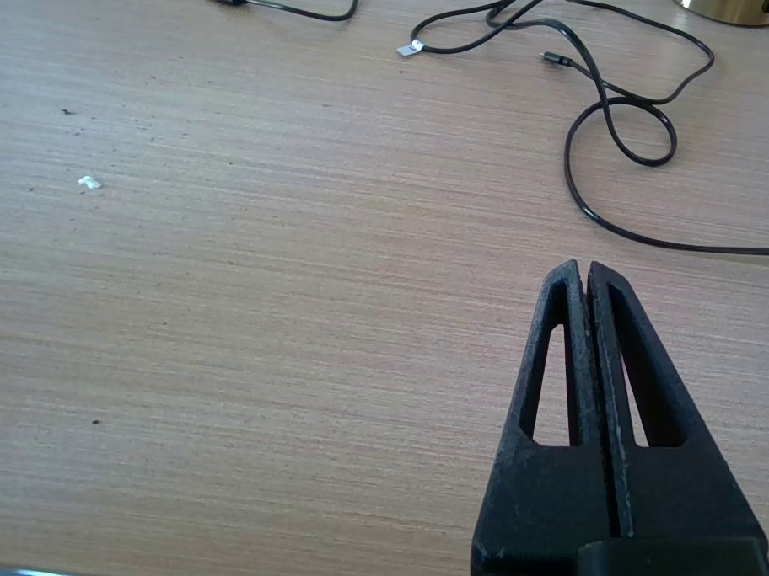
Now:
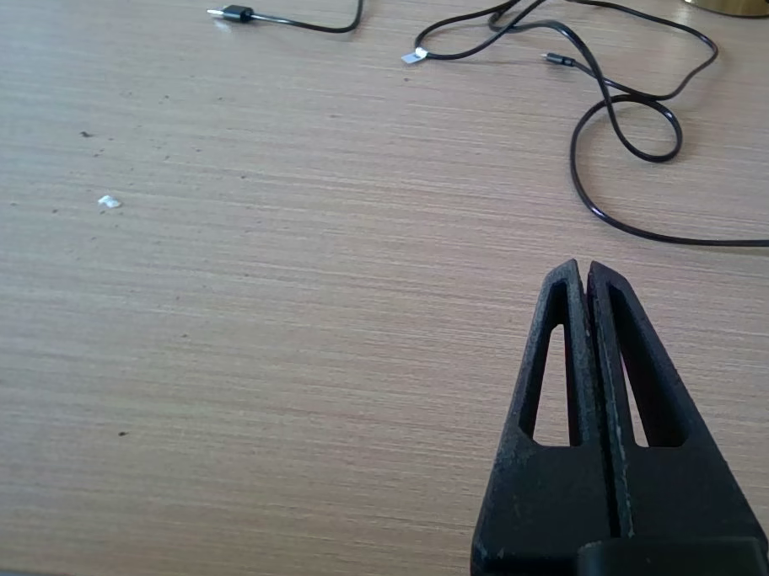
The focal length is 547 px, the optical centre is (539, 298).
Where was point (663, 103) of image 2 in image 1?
[658, 107]
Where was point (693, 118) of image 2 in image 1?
[688, 123]
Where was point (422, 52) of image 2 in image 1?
[418, 45]
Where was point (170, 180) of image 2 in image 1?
[155, 163]
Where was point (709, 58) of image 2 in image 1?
[705, 65]
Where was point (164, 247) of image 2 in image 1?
[145, 231]
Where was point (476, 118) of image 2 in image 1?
[471, 114]
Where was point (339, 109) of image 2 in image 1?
[332, 99]
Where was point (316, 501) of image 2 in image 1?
[296, 496]
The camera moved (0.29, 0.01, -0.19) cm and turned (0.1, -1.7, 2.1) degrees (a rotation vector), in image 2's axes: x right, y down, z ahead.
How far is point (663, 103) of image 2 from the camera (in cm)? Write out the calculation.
Same point in image 1: (658, 107)
Lens distortion: small
Without the rotation = (658, 107) rotated by (-0.1, 1.7, -2.1) degrees = (668, 102)
Parallax in x = 668 - 663 = 5 px, too small to triangulate
Depth ≈ 38.5 cm
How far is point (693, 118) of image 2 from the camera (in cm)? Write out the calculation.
Same point in image 1: (688, 123)
Lens distortion: small
Without the rotation = (688, 123) rotated by (-0.1, 1.7, -2.1) degrees = (699, 117)
Parallax in x = 699 - 693 = 6 px, too small to triangulate
Depth ≈ 37.8 cm
